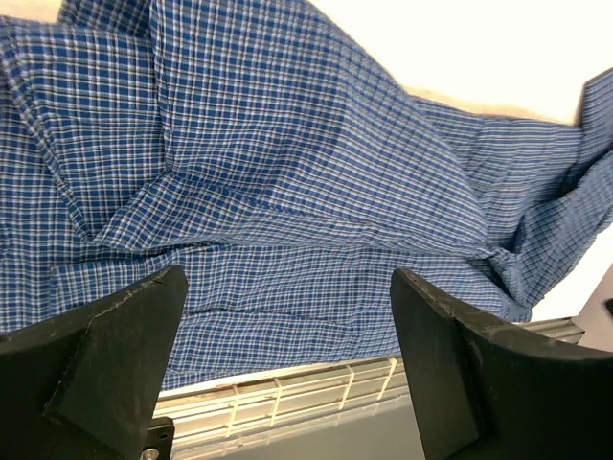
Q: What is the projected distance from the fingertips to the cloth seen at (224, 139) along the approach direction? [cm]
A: 10.4 cm.
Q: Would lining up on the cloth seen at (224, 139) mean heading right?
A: No.
